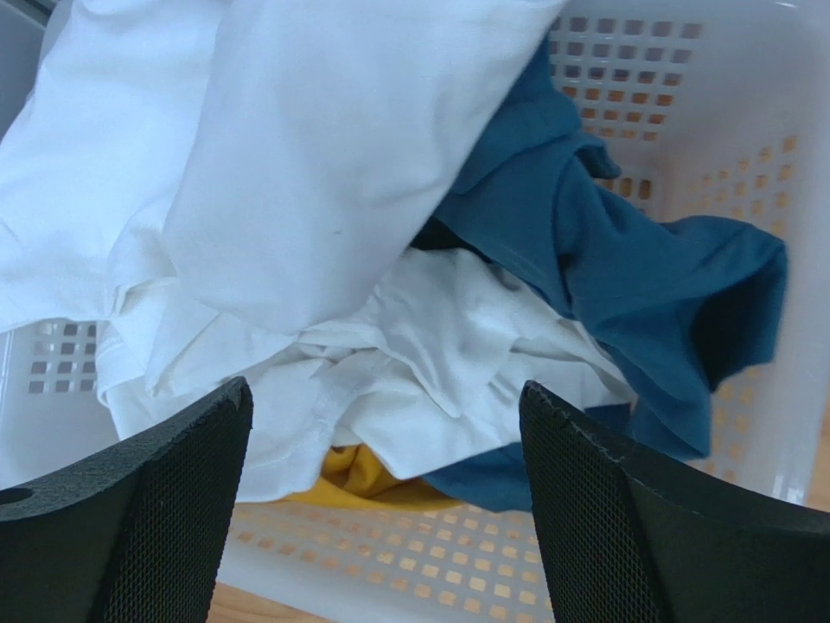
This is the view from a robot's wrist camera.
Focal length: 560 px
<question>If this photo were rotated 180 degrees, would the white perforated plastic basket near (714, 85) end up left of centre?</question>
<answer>yes</answer>
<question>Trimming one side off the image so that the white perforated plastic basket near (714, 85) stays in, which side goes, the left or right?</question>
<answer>left</answer>
